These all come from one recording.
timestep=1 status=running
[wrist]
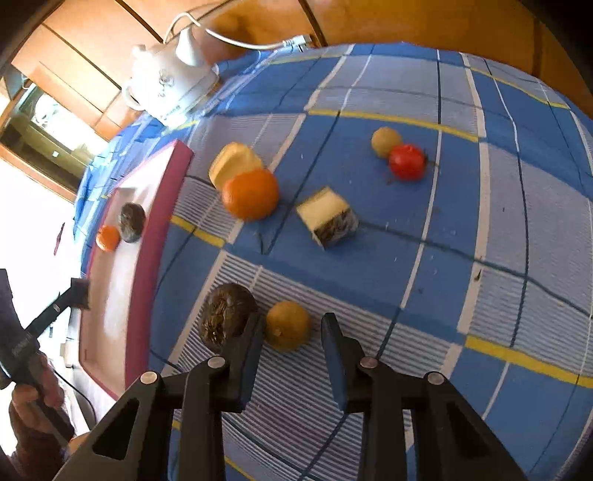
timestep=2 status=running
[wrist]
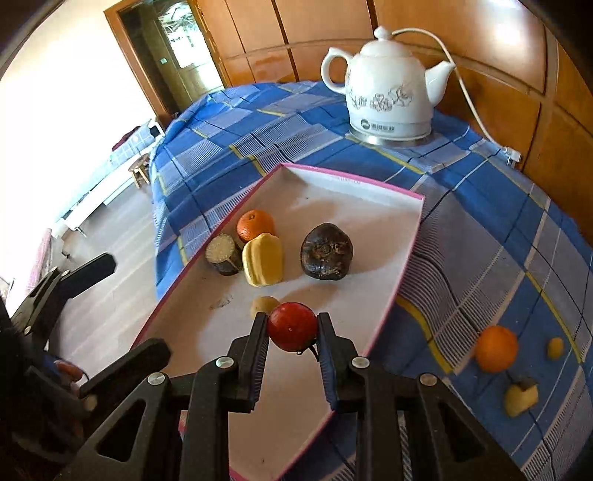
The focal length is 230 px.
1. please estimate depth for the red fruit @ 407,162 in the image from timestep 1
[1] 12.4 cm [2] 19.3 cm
[1] 12.4 cm
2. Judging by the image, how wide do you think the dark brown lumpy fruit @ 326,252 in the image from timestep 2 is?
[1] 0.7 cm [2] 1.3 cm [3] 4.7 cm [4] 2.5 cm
[3] 4.7 cm
